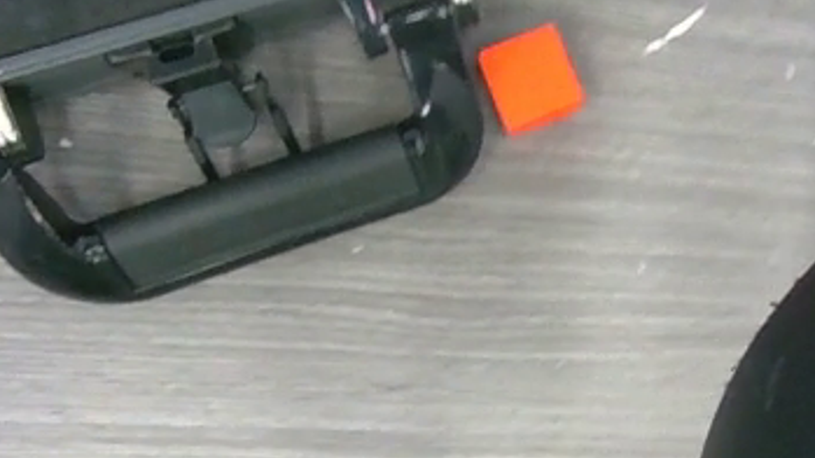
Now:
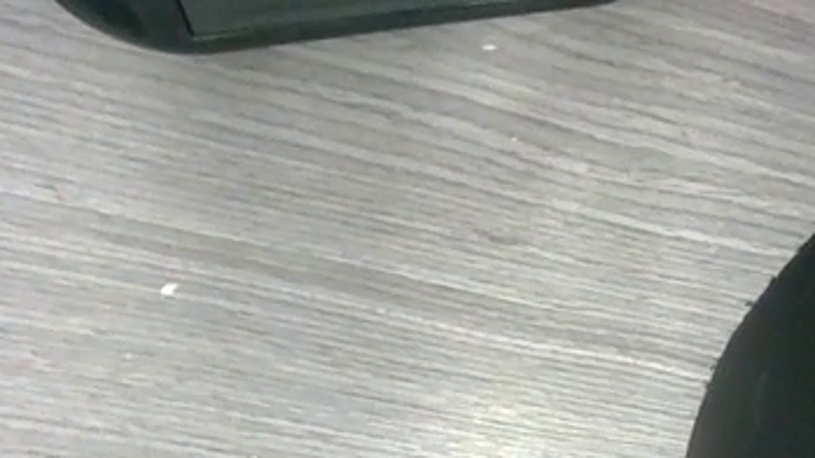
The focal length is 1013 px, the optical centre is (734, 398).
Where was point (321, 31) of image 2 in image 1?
[226, 267]
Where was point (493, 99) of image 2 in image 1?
[368, 285]
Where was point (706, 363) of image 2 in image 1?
[576, 451]
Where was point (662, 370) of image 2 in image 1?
out of view
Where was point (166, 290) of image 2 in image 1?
out of view
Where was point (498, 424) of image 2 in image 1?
out of view
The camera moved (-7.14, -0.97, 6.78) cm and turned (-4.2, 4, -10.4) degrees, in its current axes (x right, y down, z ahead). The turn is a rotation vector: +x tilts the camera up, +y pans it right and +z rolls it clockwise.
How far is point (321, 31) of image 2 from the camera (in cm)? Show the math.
Match in image 1: (226, 267)
Lens distortion: small
Corrected for the turn = (226, 267) rotated by (4.2, -4, 10.4) degrees = (167, 83)
Parallax in x = 167 - 321 = -154 px
Pixels from centre = 167 - 734 = -567 px
Depth = (focal length × move right - pixels from centre × move ahead) / parallax = (1013 × (-7.14) - (-567) × 6.78) / (-154) = (-7232.82 - (-3844.26)) / (-154) = -3388.56 / (-154) = 22.0 cm
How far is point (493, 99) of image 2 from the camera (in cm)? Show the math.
Match in image 1: (368, 285)
Lens distortion: small
Corrected for the turn = (368, 285) rotated by (4.2, -4, 10.4) degrees = (315, 131)
Parallax in x = 315 - 493 = -178 px
Pixels from centre = 315 - 734 = -419 px
Depth = (focal length × move right - pixels from centre × move ahead) / parallax = (1013 × (-7.14) - (-419) × 6.78) / (-178) = (-7232.82 - (-2840.82)) / (-178) = -4392 / (-178) = 24.7 cm
